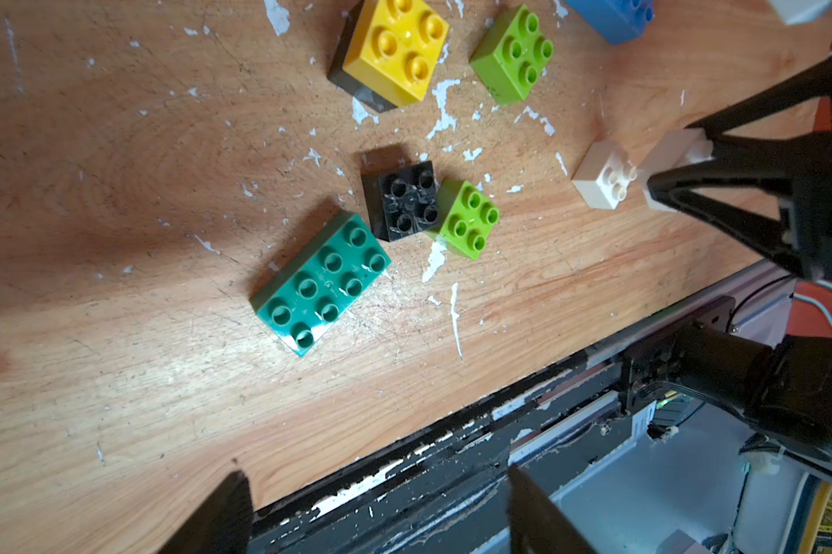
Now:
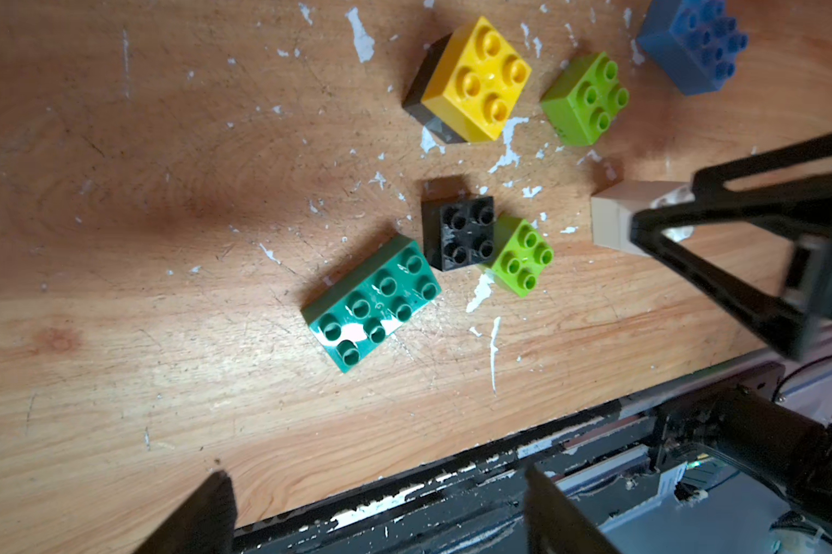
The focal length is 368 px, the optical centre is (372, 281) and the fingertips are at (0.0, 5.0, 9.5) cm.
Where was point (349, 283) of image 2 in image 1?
[295, 265]
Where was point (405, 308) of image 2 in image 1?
[355, 283]
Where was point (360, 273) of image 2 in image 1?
[305, 254]
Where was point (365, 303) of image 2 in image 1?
[313, 282]
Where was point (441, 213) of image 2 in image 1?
[380, 182]
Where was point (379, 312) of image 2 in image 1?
[329, 291]
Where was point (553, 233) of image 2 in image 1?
[500, 194]
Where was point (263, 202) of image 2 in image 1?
[191, 192]
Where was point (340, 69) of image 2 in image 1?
[256, 44]
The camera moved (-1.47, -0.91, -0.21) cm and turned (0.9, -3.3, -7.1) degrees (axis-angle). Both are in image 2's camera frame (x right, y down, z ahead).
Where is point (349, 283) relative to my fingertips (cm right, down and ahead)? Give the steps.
Same point in image 1: (295, 265)
Lens distortion: small
With the camera's turn undone = (295, 265) rotated by (-0.9, 3.3, 7.1) degrees = (319, 263)
Disparity in x = 319 - 349 = -30 px
Pixels from centre = 319 - 372 = -53 px
Depth = (focal length * move right - pixels from centre * move ahead) / disparity = (368 * (-1.47) - (-53) * (-0.21)) / (-30) = (-540.96 - 11.13) / (-30) = -552.09 / (-30) = 18.4 cm
Right of the camera = (x - centre x) * depth / focal length = (349 - 372) * 18.4 / 368 = -1.1 cm
Down from the camera = (y - centre y) * depth / focal length = (283 - 281) * 18.4 / 368 = 0.1 cm
Offset = (right, down, depth) - fingertips = (-1.1, 0.1, 18.4) - (0.0, 5.0, 9.5) = (-1.1, -4.9, 8.9) cm
Between the fingers? no
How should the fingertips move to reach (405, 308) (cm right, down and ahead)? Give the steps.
Same point in image 1: (355, 283)
Lens distortion: small
With the camera's turn undone = (355, 283) rotated by (-0.9, 3.3, 7.1) degrees = (376, 288)
Disparity in x = 376 - 405 = -29 px
Pixels from centre = 376 - 372 = 4 px
Depth = (focal length * move right - pixels from centre * move ahead) / disparity = (368 * (-1.47) - 4 * (-0.21)) / (-29) = (-540.96 - (-0.84)) / (-29) = -540.12 / (-29) = 18.6 cm
Right of the camera = (x - centre x) * depth / focal length = (405 - 372) * 18.6 / 368 = 1.7 cm
Down from the camera = (y - centre y) * depth / focal length = (308 - 281) * 18.6 / 368 = 1.4 cm
Offset = (right, down, depth) - fingertips = (1.7, 1.4, 18.6) - (0.0, 5.0, 9.5) = (1.7, -3.6, 9.1) cm
Between the fingers? no
